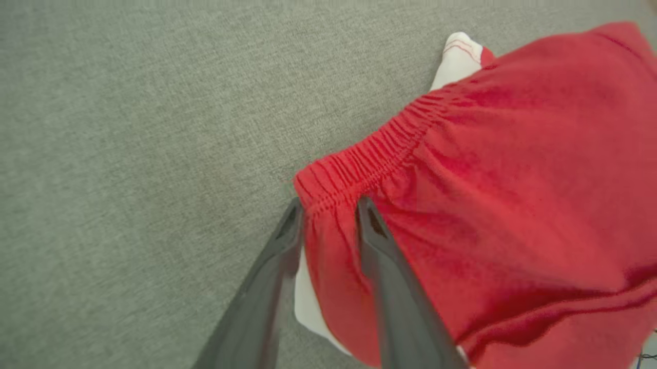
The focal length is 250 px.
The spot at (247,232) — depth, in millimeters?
Maybe 100 millimeters.
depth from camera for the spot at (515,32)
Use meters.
Around 0.168 meters.
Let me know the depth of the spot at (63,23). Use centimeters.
About 10.6 centimeters from the camera.
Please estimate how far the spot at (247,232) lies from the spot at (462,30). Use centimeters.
It's about 17.3 centimeters.
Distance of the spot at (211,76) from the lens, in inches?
Close to 4.4 inches.
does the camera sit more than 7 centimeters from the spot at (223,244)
Yes
